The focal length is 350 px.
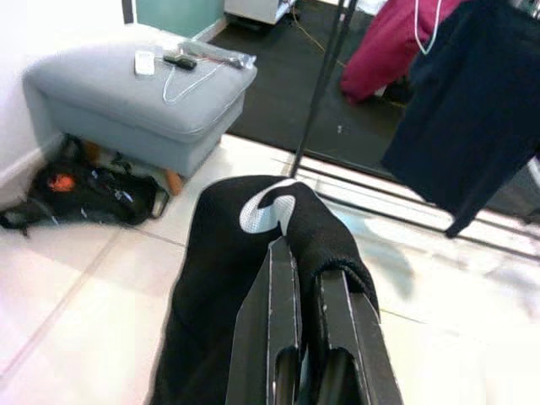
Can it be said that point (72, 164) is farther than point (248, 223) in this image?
Yes

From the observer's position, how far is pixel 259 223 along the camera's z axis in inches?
4.94

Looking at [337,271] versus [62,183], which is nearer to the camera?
[337,271]

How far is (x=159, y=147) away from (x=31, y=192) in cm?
37.5

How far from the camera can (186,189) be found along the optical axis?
1170 millimetres

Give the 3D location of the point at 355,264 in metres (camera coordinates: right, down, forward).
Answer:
(0.020, 0.015, 0.081)

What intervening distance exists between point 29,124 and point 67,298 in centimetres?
49.5

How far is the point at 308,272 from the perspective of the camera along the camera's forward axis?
7.9cm

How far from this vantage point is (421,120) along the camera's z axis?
3.046ft

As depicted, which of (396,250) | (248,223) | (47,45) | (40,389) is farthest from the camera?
(396,250)

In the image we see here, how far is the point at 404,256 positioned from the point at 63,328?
100.9cm

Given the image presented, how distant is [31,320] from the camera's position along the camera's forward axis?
2.640ft

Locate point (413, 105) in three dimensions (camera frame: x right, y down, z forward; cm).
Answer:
(37.7, -26.1, 92.2)

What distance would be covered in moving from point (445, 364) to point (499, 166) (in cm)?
54.6

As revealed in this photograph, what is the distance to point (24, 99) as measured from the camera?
0.91 m

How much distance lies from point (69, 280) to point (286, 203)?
952 millimetres

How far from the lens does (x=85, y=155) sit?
1.08m

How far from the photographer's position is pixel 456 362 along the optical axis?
3.091ft

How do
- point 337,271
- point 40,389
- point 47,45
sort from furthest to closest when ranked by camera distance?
point 47,45 → point 40,389 → point 337,271

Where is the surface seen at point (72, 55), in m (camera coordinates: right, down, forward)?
(-0.581, -0.425, 0.978)

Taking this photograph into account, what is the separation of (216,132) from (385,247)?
67.1cm

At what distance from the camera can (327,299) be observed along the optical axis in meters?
0.07

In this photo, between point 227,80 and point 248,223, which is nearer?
point 248,223
